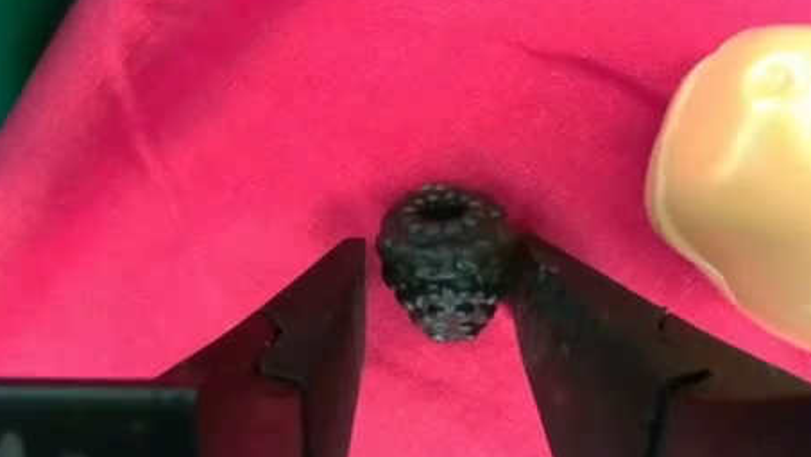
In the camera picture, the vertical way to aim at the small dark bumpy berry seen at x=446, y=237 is up.
